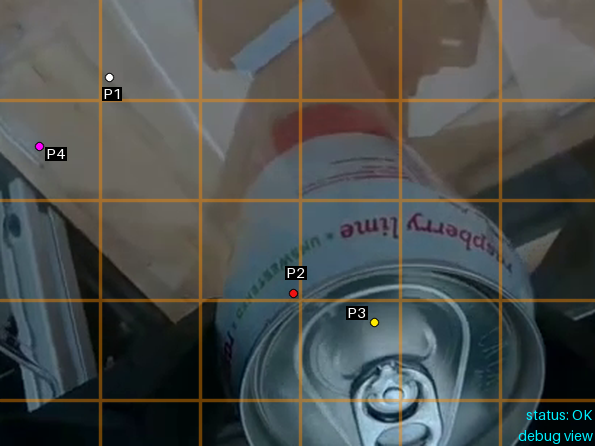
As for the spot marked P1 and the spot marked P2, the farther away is the spot marked P1.
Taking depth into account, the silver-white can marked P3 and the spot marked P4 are 7 in apart.
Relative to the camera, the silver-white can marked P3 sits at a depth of 3 in.
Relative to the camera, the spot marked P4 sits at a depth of 8 in.
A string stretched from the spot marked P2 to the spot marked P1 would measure 6 in.
